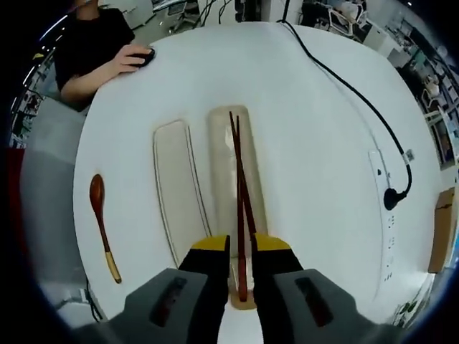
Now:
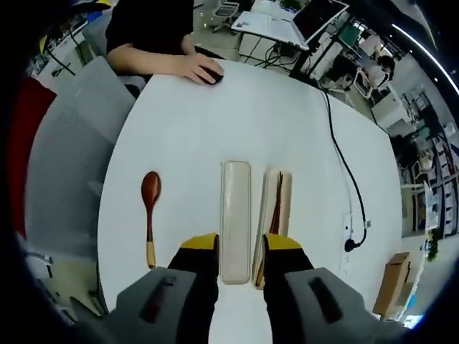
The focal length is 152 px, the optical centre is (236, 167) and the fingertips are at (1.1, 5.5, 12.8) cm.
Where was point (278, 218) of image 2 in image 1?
[244, 181]
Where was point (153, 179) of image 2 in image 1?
[97, 183]
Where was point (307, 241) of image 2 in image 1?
[321, 203]
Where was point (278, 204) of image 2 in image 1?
[239, 159]
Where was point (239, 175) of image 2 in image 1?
[172, 135]
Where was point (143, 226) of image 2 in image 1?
[100, 236]
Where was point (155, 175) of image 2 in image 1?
[98, 177]
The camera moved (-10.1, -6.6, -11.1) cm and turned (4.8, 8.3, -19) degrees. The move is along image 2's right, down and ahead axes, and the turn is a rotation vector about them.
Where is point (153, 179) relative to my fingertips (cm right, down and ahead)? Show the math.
In image 1: (97, 183)
Lens distortion: too large to triangulate
Depth: about 24.6 cm
Right of the camera: about -15.1 cm
Down from the camera: about 2.1 cm
From the fingertips = (right, down, depth) - fingertips = (-15.1, 2.1, 24.6) - (1.1, 5.5, 12.8) = (-16.2, -3.4, 11.8) cm
Is that point where the fingertips would close? no
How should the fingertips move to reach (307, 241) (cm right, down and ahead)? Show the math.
In image 1: (321, 203)
Lens distortion: too large to triangulate
Depth: about 27.4 cm
Right of the camera: about 15.4 cm
Down from the camera: about 15.8 cm
From the fingertips = (right, down, depth) - fingertips = (15.4, 15.8, 27.4) - (1.1, 5.5, 12.8) = (14.3, 10.3, 14.6) cm
Is that point where the fingertips would close? no
